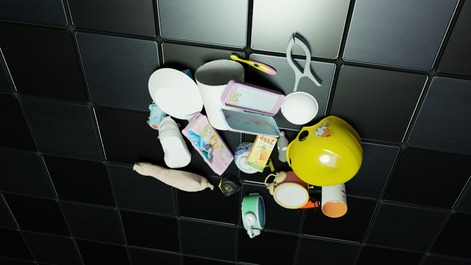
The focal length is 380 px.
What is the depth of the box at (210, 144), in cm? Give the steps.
Opposite edges: (190, 120), (227, 167)
True size ≈ 18.9 cm
Size in the image = sqrt((227 - 190)^2 + (167 - 120)^2) = 60 px
Distance from the camera = focal length * true size / size in the image = 380 * 18.9 / 60 = 119.7 cm
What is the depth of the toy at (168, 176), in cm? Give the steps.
Opposite edges: (133, 168), (214, 187)
True size ≈ 29.3 cm
Size in the image = sqrt((214 - 133)^2 + (187 - 168)^2) = 83 px
Distance from the camera = focal length * true size / size in the image = 380 * 29.3 / 83 = 134.1 cm
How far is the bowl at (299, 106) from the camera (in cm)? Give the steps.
Opposite edges: (280, 108), (318, 108)
True size ≈ 11.1 cm
Size in the image = 318 - 280 = 38 px
Distance from the camera = focal length * true size / size in the image = 380 * 11.1 / 38 = 111.0 cm
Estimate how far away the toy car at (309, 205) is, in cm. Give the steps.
Opposite edges: (295, 208), (319, 207)
True size ≈ 8.5 cm
Size in the image = sqrt((319 - 295)^2 + (208 - 207)^2) = 24 px
Distance from the camera = focal length * true size / size in the image = 380 * 8.5 / 24 = 134.6 cm
